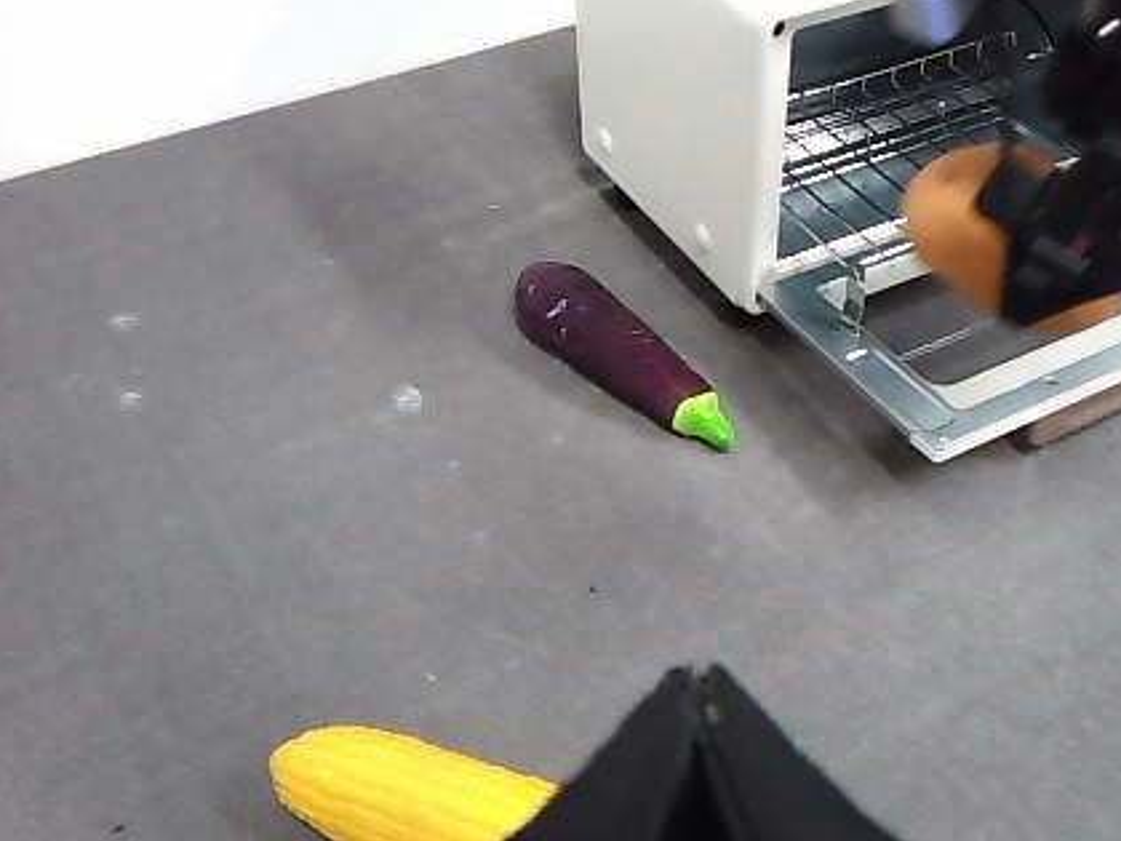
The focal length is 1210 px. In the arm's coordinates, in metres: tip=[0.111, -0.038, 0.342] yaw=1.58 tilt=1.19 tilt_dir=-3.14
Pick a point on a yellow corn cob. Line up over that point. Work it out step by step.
Yellow corn cob: pixel (396, 791)
Where the gripper would land: below the picture
Offset right in the picture ~ -0.107 m
Offset up in the picture ~ 0.179 m
Picture right, in the arm's axes = (cos(yaw), sin(yaw)) = (cos(1.58), sin(1.58)) = (-0.009, 1.000)
Picture up, in the arm's axes = (-sin(yaw), cos(yaw)) = (-1.000, -0.009)
Move = offset right * picture right + offset up * picture up = -0.107 * (-0.009, 1.000) + 0.179 * (-1.000, -0.009) = (-0.178, -0.109) m
Goal = tip + move = (0.111, -0.038) + (-0.178, -0.109) = (-0.067, -0.147) m
Distance to move = sqrt((-0.178)**2 + (-0.109)**2) = 0.209 m
Lined up to begin with (within 0.02 m)? 0.209 >= 0.02, so no
